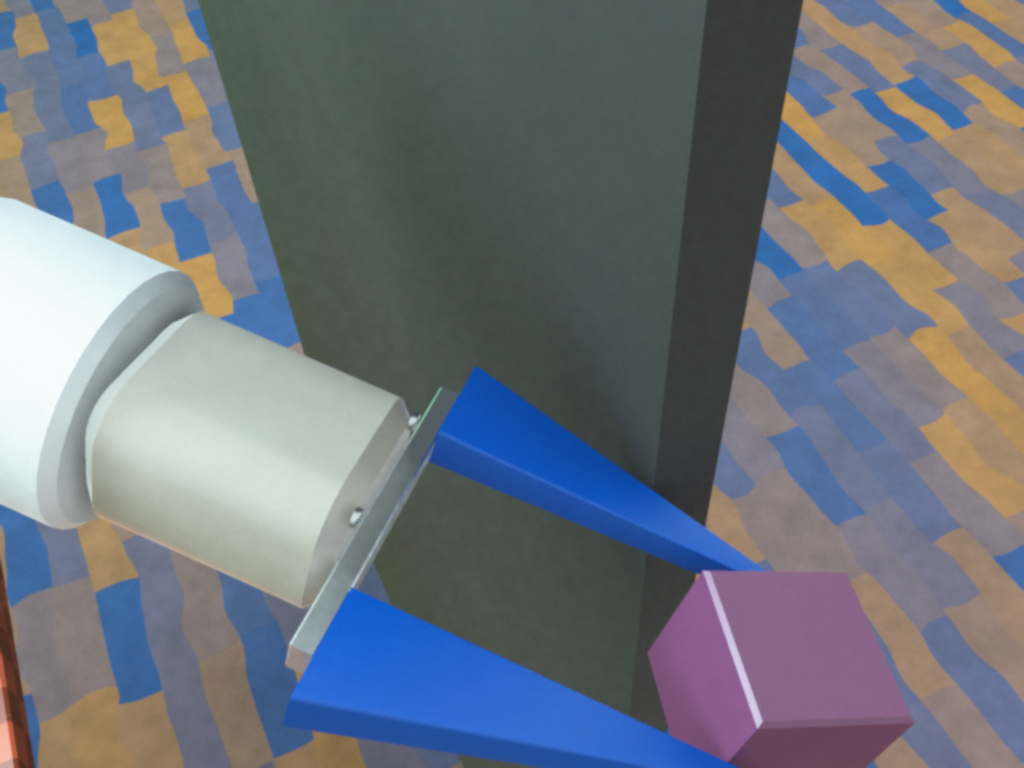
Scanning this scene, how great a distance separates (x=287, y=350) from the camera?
0.253 meters

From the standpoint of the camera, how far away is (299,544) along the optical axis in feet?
0.740

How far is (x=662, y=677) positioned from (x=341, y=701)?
88 mm

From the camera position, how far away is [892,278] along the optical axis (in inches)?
73.78

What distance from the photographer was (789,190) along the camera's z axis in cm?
204.4

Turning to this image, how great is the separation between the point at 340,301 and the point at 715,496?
3.176 ft

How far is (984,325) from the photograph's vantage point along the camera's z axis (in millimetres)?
1791

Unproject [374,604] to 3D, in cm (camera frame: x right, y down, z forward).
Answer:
(-3.0, 4.8, 22.5)

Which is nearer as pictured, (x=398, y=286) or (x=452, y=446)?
(x=452, y=446)

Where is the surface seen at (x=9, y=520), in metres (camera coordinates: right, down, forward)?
(-0.793, 0.215, 1.618)

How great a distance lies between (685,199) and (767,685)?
0.345ft

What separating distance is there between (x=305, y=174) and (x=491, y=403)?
453 millimetres

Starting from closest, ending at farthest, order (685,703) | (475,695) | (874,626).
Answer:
(475,695), (685,703), (874,626)

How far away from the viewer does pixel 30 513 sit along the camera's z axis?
238 millimetres

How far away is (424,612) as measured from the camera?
104.7 centimetres

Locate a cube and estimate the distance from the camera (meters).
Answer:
(777, 672), 0.224 meters

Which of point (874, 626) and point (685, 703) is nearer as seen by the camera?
point (685, 703)

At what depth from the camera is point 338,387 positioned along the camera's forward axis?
24.6 centimetres
